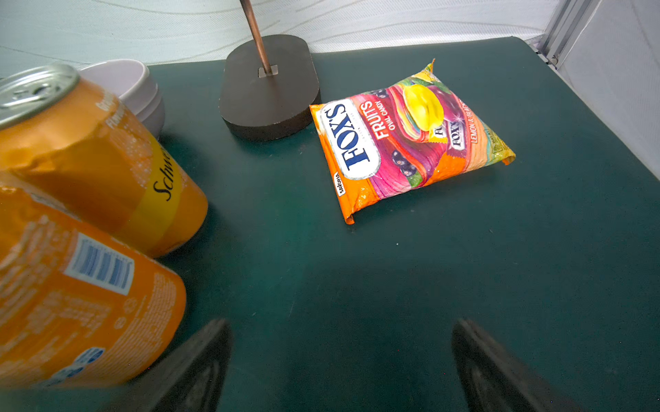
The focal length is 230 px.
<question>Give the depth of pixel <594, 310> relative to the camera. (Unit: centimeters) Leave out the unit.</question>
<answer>14.9</answer>
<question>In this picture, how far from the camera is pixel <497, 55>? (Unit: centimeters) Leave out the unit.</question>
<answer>33.9</answer>
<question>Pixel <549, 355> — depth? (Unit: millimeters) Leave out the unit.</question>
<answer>138</answer>
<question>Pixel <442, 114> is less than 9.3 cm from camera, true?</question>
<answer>no</answer>
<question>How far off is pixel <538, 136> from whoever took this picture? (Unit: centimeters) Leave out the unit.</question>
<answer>24.1</answer>
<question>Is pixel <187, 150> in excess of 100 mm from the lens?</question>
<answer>yes</answer>
